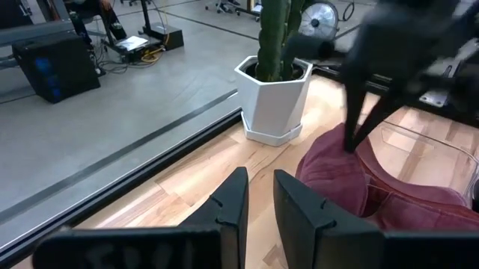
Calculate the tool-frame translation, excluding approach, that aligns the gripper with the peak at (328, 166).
9.0cm to the right, then 7.4cm down

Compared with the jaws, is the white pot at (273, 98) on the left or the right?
Right

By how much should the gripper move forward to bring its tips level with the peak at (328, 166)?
15.7cm

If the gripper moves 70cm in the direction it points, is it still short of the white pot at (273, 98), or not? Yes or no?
No

